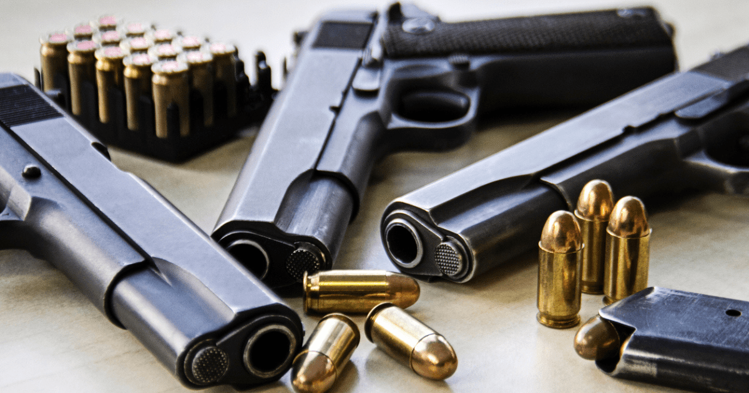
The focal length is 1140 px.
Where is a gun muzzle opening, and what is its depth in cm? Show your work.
Pixel: (269, 351)
Edges: (251, 373), (288, 329)
Span in pixels = sqrt((288 - 251)^2 + (373 - 329)^2) = 57 px
Physical span: about 1.5 cm
Distance from the camera = focal length * physical span / span in pixels = 1140 * 1.5 / 57 = 30.0 cm
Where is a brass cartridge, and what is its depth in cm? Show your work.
Pixel: (357, 289)
Edges: (304, 292), (419, 288)
Span in pixels = sqrt((419 - 304)^2 + (292 - 288)^2) = 115 px
Physical span: about 3.2 cm
Distance from the camera = focal length * physical span / span in pixels = 1140 * 3.2 / 115 = 31.7 cm
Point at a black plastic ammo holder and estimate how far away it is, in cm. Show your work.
Pixel: (173, 141)
Edges: (72, 116), (268, 108)
Span in pixels = sqrt((268 - 72)^2 + (116 - 108)^2) = 196 px
Physical span: about 7.2 cm
Distance from the camera = focal length * physical span / span in pixels = 1140 * 7.2 / 196 = 41.9 cm
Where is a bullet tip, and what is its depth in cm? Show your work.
Pixel: (597, 340)
Edges: (574, 337), (620, 342)
Span in pixels = sqrt((620 - 574)^2 + (342 - 337)^2) = 46 px
Physical span: about 1.2 cm
Distance from the camera = focal length * physical span / span in pixels = 1140 * 1.2 / 46 = 29.7 cm
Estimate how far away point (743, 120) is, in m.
0.384
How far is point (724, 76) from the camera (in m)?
0.400
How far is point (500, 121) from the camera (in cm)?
45.4
